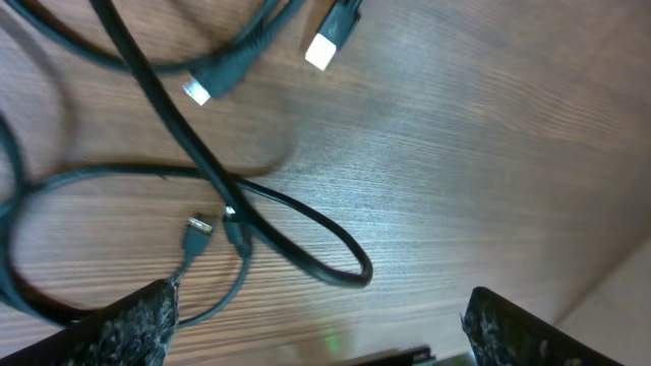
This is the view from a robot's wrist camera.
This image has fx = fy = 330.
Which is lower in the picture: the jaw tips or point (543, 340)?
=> Point (543, 340) is lower in the picture.
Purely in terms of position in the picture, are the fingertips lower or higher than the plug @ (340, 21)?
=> The fingertips are lower in the picture.
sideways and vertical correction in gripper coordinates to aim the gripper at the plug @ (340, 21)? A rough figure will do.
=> Go 1cm to the right and 7cm up.
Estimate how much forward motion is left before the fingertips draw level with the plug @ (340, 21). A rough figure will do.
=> I'd say 11cm.
